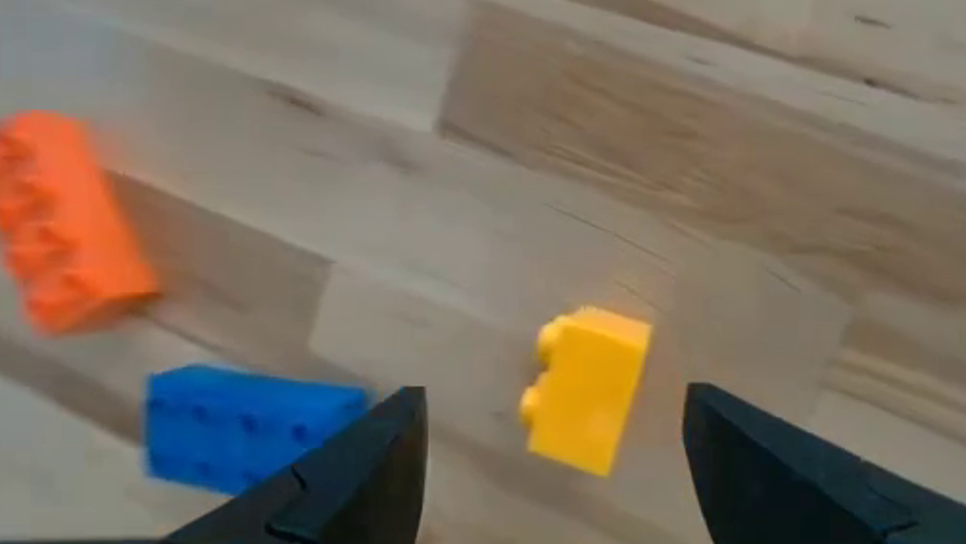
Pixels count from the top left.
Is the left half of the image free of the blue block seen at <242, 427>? no
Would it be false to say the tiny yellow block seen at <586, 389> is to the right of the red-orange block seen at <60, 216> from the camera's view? no
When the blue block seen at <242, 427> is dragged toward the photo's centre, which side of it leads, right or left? right
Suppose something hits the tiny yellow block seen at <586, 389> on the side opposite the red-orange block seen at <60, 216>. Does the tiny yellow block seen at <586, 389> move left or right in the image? left
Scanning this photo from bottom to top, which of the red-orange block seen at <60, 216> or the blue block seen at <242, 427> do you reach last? the red-orange block
